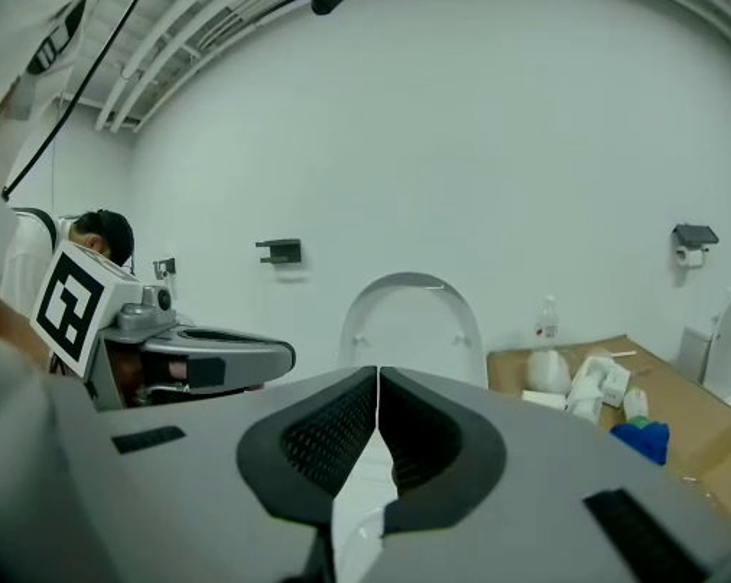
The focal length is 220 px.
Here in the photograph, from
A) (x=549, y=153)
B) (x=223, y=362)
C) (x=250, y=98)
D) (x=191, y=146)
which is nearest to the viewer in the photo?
(x=223, y=362)

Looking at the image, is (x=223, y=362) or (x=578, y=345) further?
(x=578, y=345)

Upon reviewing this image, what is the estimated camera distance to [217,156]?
0.963 m

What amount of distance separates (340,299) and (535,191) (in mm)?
811

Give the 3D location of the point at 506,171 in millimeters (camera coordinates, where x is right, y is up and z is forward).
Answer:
(467, 393, 570)

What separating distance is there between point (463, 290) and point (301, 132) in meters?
0.924

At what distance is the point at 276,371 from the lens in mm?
152

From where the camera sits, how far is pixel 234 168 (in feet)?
3.048

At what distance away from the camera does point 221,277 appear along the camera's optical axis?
1.074m

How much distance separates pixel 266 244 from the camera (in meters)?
0.830

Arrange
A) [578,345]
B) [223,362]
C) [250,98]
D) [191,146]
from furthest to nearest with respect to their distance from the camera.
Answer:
1. [191,146]
2. [250,98]
3. [578,345]
4. [223,362]

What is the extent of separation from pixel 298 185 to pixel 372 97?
47.0 centimetres

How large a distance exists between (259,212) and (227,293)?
0.475 meters

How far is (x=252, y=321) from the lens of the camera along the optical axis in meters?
1.049

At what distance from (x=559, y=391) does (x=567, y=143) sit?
0.790 metres

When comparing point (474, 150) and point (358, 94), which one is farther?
point (358, 94)

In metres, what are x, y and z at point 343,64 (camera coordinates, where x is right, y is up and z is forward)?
(-0.120, 0.984, 0.657)

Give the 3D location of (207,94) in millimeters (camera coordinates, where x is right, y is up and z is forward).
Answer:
(-1103, 1265, 937)

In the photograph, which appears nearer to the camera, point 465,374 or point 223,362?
point 223,362

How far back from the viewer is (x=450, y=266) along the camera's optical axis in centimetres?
69.8

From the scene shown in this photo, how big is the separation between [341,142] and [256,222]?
53.0cm

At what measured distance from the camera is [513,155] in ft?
1.797

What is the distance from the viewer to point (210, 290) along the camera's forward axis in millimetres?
1129
